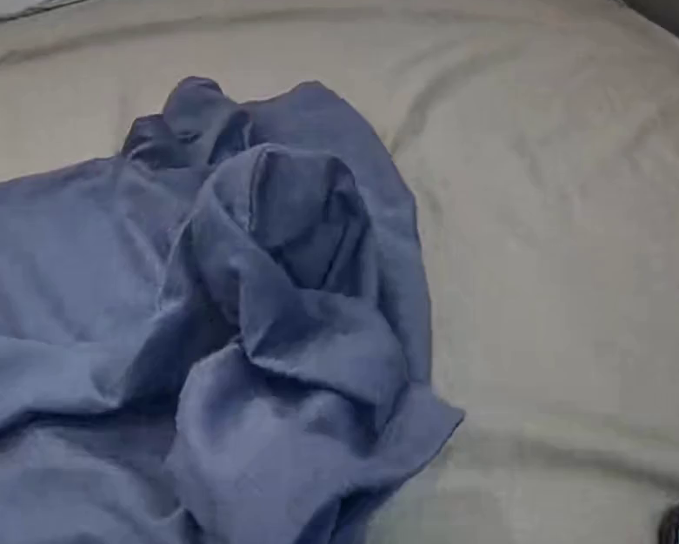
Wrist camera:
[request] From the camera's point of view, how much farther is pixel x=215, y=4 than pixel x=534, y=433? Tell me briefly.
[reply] Something like 46.6 centimeters.
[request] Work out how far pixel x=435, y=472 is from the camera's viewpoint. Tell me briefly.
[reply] Roughly 18.8 centimeters.
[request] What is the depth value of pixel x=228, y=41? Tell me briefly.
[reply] Roughly 53.2 centimeters.
